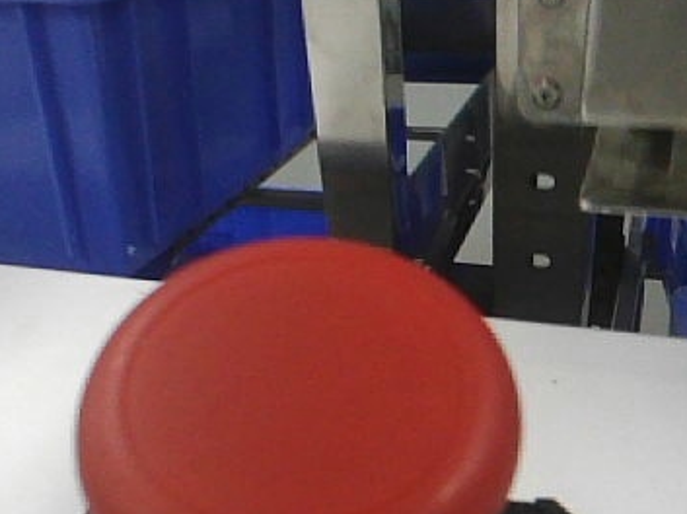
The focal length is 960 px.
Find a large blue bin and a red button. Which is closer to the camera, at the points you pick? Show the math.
Large blue bin: at (36, 92), depth ≈ 50.3 cm
Red button: at (298, 415), depth ≈ 7.7 cm
Compare the depths: 7.7 < 50.3
Closer to the camera: red button
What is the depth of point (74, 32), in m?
0.486
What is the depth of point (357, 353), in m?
0.080
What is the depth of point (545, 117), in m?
0.455
